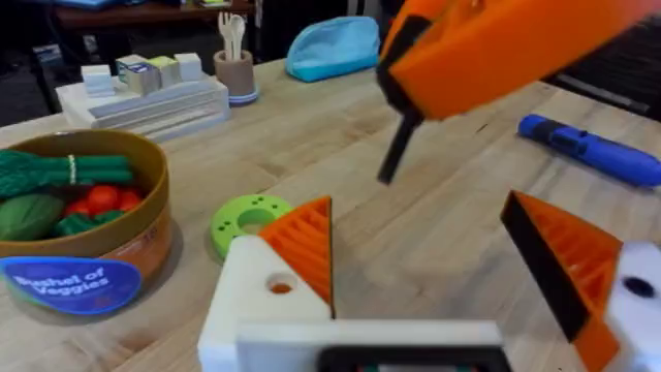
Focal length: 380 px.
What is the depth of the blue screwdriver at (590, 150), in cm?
54.5
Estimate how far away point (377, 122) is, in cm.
60.9
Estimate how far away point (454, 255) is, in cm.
39.3
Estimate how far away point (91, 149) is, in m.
0.334
